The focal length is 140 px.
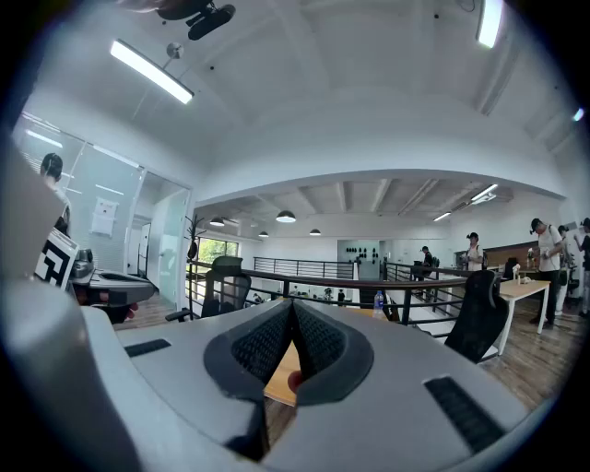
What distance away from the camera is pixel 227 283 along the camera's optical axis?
47.24 inches

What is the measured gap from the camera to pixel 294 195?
534.0 cm

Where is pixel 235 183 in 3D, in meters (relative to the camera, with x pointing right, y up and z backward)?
(-0.968, 0.796, -2.062)

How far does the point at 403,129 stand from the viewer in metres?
1.233

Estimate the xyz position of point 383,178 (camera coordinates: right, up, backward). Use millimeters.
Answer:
(1007, 639, -1400)

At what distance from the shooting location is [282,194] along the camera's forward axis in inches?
209.40

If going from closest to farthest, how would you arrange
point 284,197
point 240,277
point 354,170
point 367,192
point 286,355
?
1. point 286,355
2. point 240,277
3. point 354,170
4. point 367,192
5. point 284,197

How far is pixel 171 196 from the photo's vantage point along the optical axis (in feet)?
7.570

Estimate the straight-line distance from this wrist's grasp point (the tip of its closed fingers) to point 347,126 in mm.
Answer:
2152

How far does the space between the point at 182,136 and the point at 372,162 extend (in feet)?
10.894

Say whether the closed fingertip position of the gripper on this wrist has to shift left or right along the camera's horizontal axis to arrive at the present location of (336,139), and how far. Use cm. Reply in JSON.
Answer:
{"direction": "right", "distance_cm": 52.8}

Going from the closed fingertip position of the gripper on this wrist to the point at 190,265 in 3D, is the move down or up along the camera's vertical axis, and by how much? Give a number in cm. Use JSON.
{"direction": "down", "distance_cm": 44.8}

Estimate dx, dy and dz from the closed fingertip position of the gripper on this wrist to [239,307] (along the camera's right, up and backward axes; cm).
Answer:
(-49.6, -60.3, -99.5)

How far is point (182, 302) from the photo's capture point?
2.158 metres

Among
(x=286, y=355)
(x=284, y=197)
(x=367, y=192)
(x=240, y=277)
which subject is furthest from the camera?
(x=284, y=197)

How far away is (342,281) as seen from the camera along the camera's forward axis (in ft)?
4.323

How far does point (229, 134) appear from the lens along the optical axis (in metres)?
2.295

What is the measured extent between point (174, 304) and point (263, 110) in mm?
3956

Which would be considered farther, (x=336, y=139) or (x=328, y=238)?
(x=328, y=238)

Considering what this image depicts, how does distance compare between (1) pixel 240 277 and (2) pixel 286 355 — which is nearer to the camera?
(2) pixel 286 355

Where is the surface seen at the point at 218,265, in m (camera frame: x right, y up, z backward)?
(-0.778, -0.315, -1.269)

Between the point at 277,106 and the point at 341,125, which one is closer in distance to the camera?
the point at 341,125

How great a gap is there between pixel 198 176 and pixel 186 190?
0.379 metres

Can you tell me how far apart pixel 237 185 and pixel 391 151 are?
7.048 ft

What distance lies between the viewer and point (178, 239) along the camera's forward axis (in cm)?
223.2

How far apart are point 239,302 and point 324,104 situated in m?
2.831

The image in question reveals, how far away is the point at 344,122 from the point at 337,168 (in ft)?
2.630
